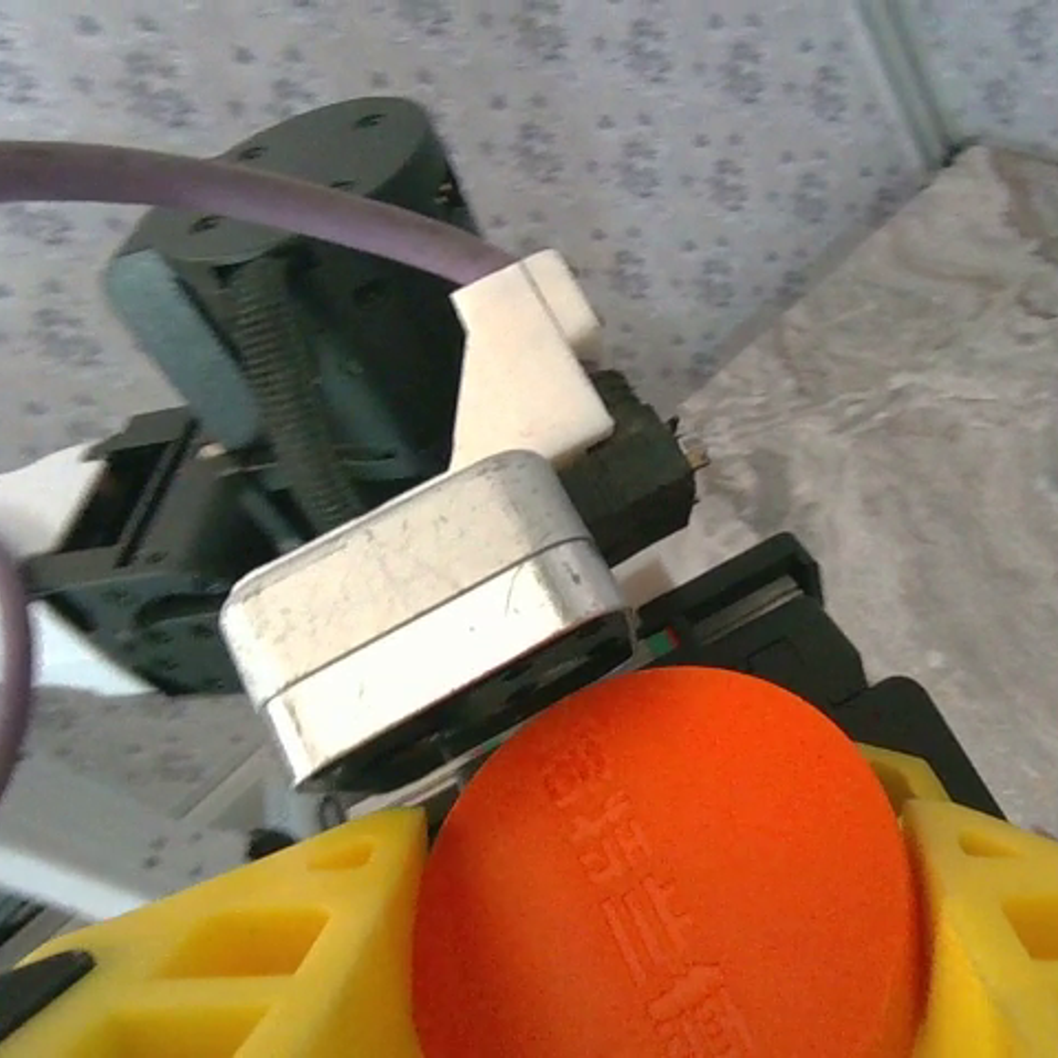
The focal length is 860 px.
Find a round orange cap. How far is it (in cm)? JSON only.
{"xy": [666, 876], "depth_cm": 7.9}
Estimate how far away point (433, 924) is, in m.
0.080
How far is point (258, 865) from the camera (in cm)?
7.8
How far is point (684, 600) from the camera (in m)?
0.161
